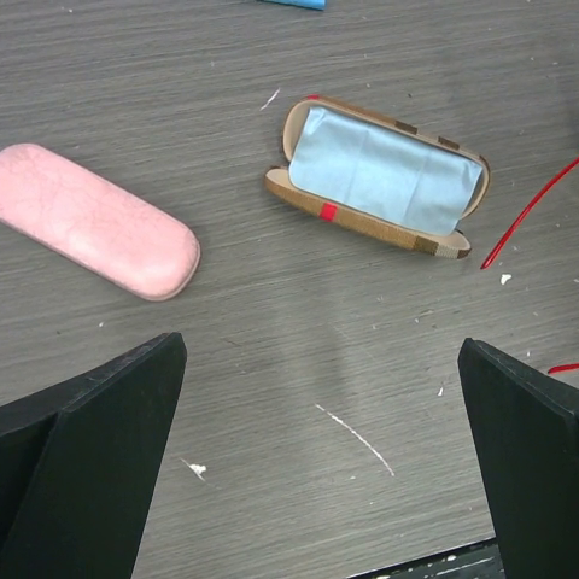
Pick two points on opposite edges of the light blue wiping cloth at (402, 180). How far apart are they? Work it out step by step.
True size ≈ 13.5 cm
Edge pixels: (298, 142), (467, 204)
Apparent size = sqrt((467 - 298)^2 + (204 - 142)^2) = 180 px
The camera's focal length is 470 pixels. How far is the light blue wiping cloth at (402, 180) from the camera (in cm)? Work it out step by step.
Depth = focal length * true size / apparent size = 470 * 13.5 / 180 = 35.2 cm
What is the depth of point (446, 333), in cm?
37.3
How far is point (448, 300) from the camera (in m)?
0.38
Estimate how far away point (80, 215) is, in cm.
31.8
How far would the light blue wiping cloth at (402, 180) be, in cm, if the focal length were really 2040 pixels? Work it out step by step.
Depth = focal length * true size / apparent size = 2040 * 13.5 / 180 = 153.0 cm
